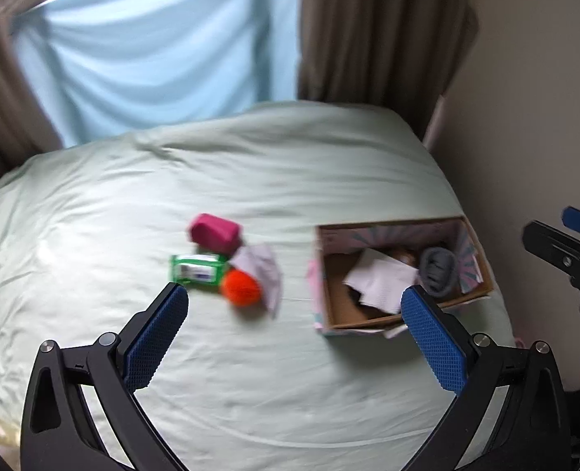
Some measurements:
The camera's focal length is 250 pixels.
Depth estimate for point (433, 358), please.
roughly 8 centimetres
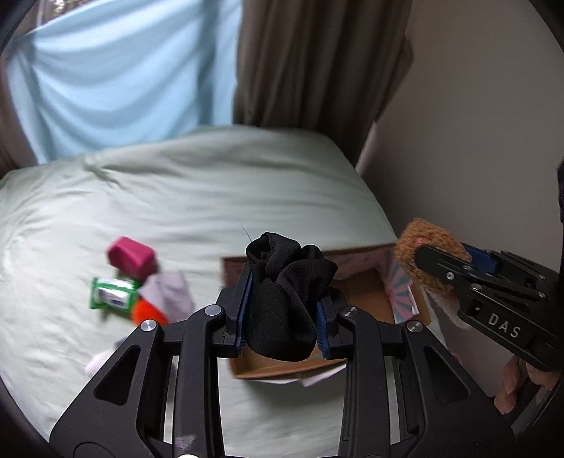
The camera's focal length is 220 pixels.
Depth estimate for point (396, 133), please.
roughly 62 centimetres
